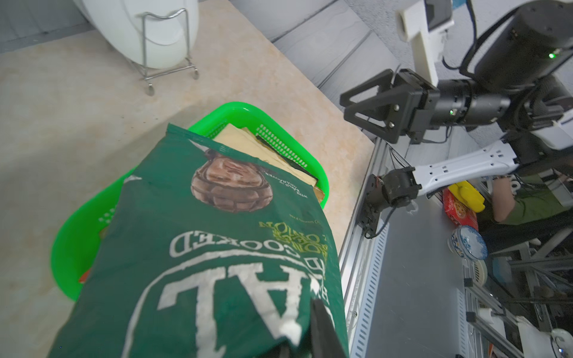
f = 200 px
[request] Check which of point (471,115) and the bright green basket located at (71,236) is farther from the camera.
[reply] Point (471,115) is the more distant one.
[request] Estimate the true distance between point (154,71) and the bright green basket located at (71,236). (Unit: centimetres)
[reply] Straight line: 35.9 cm.
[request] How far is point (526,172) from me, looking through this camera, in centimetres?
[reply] Close to 42.2 cm.
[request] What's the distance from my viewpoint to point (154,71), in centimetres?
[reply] 42.9 cm from the camera.
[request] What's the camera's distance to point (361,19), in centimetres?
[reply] It's about 68.6 cm away.
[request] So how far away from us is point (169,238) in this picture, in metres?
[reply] Its depth is about 0.125 m.
